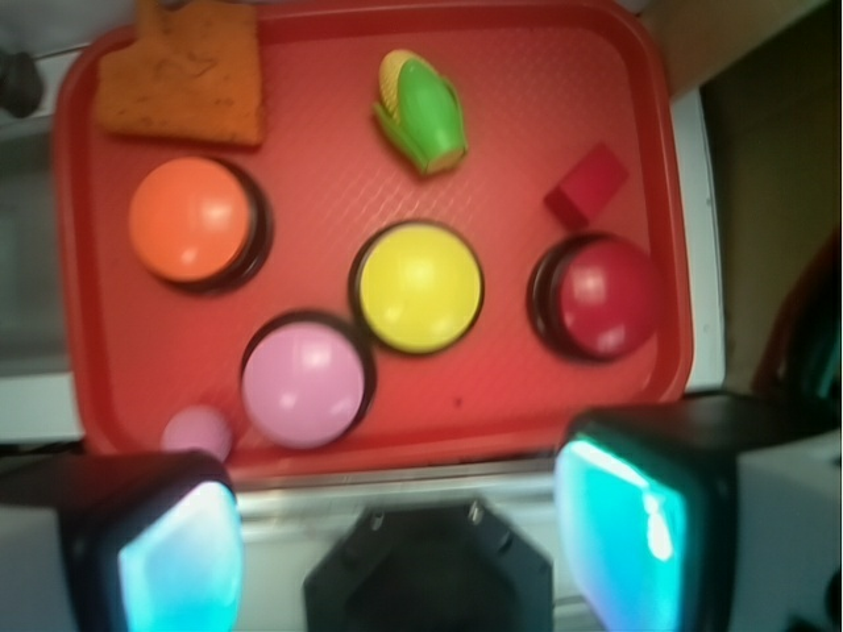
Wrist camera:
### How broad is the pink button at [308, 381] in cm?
7.5 centimeters

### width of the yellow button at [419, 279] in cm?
7.4 centimeters

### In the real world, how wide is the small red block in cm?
3.2 centimeters

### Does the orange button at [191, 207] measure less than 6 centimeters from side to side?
No

